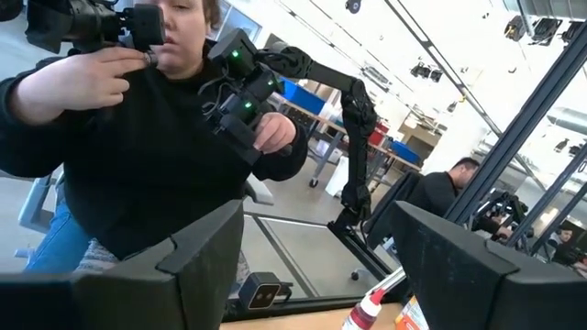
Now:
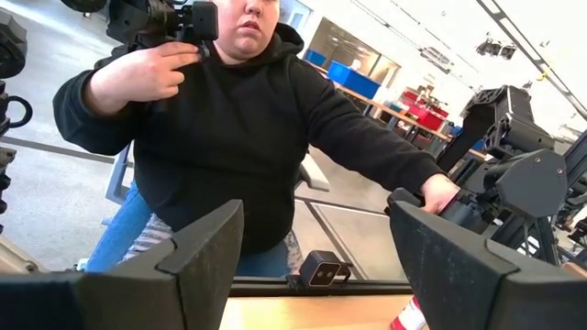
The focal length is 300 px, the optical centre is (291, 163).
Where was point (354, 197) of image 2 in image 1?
[302, 210]
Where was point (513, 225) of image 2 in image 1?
hidden
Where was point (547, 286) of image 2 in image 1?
on the gripper
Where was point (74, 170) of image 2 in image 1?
out of view
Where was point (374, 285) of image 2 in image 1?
[315, 302]
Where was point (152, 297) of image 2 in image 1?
on the gripper
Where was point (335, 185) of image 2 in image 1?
[283, 199]
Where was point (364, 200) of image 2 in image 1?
[312, 213]
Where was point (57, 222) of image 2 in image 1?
out of view
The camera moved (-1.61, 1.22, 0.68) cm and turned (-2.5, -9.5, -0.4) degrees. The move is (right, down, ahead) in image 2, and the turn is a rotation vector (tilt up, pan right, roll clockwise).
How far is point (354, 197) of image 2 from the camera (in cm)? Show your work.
Match in image 1: (302, 210)
Lens distortion: small
Without the rotation = (302, 210) rotated by (2.5, 9.5, 0.4) degrees = (352, 198)
Disparity in x = 352 - 354 = -2 px, too small to triangulate
Estimated depth ≈ 336.7 cm
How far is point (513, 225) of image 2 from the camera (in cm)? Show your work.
Match in image 1: hidden, so can't triangulate
Estimated depth ≈ 61.5 cm
